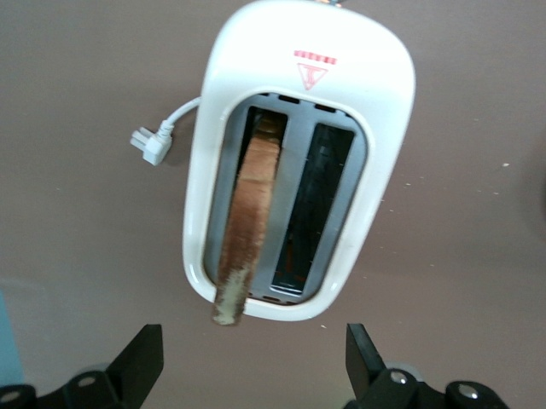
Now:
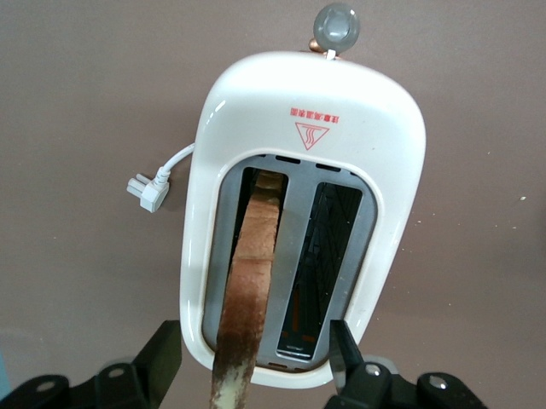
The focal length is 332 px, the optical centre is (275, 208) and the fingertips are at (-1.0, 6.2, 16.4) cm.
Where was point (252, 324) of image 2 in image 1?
[253, 232]
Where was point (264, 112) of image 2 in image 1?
[269, 52]
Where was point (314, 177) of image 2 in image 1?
[312, 118]
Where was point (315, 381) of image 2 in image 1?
[305, 313]
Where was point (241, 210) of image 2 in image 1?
[243, 148]
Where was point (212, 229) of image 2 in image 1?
[216, 164]
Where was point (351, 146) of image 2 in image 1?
[346, 87]
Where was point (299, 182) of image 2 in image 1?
[297, 122]
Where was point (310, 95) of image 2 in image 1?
[312, 40]
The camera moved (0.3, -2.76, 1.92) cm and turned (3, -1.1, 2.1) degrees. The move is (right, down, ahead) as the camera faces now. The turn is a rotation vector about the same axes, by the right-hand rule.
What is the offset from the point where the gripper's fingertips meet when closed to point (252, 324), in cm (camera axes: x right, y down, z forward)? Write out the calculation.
In image 1: (253, 232)
Lens distortion: small
With the camera's turn undone = (253, 232) rotated by (-3, 1.1, -2.1) degrees = (261, 250)
Disparity in y = 250 - 324 = -74 px
Pixels from centre = 250 - 208 = 42 px
Depth = (focal length · move down - pixels from centre · move ahead) / disparity = (332 · (-2.76) - 42 · 1.92) / (-74) = (-916.32 - 80.64) / (-74) = -996.96 / (-74) = 13.5 cm
Right of the camera = (x - centre x) · depth / focal length = (252 - 275) · 13.5 / 332 = -0.9 cm
Down from the camera = (y - centre y) · depth / focal length = (324 - 208) · 13.5 / 332 = 4.7 cm
Offset = (right, down, depth) - fingertips = (-0.9, 4.7, 13.5) - (-1.0, 6.2, 16.4) = (0.1, -1.5, -2.9) cm
Would closing now pinch that exact spot? maybe
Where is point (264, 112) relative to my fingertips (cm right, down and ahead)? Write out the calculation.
In image 1: (269, 52)
Lens distortion: small
With the camera's turn undone = (269, 52) rotated by (-3, 1.1, -2.1) degrees = (270, 73)
Disparity in y = 73 - 112 = -39 px
Pixels from centre = 73 - 208 = -135 px
Depth = (focal length · move down - pixels from centre · move ahead) / disparity = (332 · (-2.76) - (-135) · 1.92) / (-39) = (-916.32 - (-259.2)) / (-39) = -657.12 / (-39) = 16.8 cm
Right of the camera = (x - centre x) · depth / focal length = (264 - 275) · 16.8 / 332 = -0.6 cm
Down from the camera = (y - centre y) · depth / focal length = (112 - 208) · 16.8 / 332 = -4.9 cm
Offset = (right, down, depth) - fingertips = (-0.6, -4.9, 16.8) - (-1.0, 6.2, 16.4) = (0.4, -11.1, 0.4) cm
Would closing now pinch that exact spot? no
